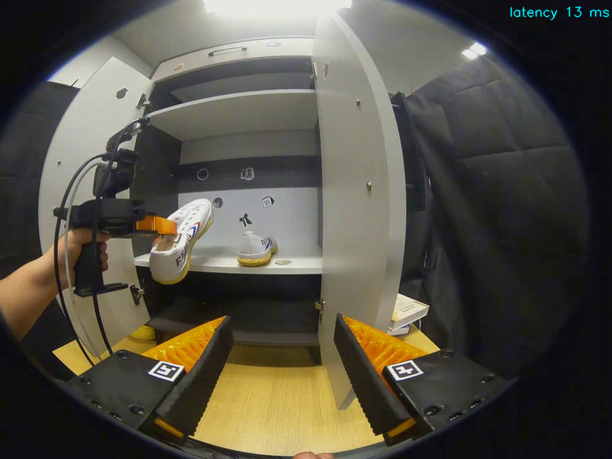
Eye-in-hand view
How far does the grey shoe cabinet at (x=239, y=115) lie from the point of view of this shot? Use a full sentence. Along the camera's viewing axis, the grey shoe cabinet at (x=239, y=115) is 0.472m out.
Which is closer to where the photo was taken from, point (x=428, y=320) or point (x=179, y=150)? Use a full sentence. Of the two, point (x=428, y=320) and point (x=179, y=150), the one nearest the camera is point (x=179, y=150).
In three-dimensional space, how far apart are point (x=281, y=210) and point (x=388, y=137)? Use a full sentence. A string stretched from point (x=281, y=210) to point (x=388, y=137) would measure 0.544m.
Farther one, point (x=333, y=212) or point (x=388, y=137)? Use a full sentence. Checking point (x=333, y=212) against point (x=388, y=137), the farther from the camera turns out to be point (x=333, y=212).
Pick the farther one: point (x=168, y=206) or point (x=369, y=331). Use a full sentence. For point (x=168, y=206) versus point (x=369, y=331), the deeper object is point (x=168, y=206).
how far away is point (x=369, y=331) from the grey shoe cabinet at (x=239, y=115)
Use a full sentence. distance from the grey shoe cabinet at (x=239, y=115) to point (x=369, y=331) is roughly 0.611m
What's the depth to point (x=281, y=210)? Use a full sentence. From the lens, point (x=281, y=210) is about 0.650m away.
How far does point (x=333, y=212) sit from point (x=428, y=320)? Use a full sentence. The estimated distance from point (x=333, y=212) to point (x=428, y=320) is 0.975m.
